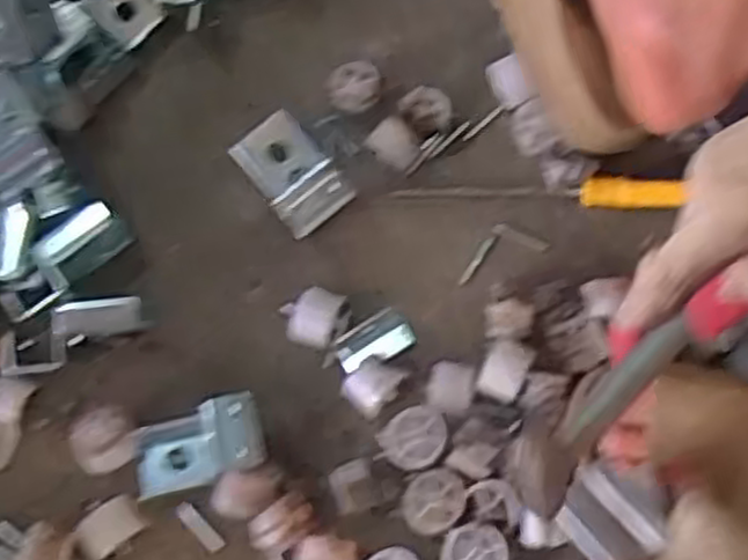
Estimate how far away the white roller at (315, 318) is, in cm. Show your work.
Edges: (281, 314), (350, 314)
True span ≈ 4.5 cm
Span in the image = 350 − 281 = 69 px
Focal length ≈ 860 px
Distance from the camera = focal length × true span / span in the image = 860 × 4.5 / 69 = 56.1 cm
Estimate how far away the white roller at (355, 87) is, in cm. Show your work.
Edges: (325, 85), (384, 85)
True span ≈ 4.2 cm
Span in the image = 384 − 325 = 59 px
Distance from the camera = focal length × true span / span in the image = 860 × 4.2 / 59 = 61.2 cm
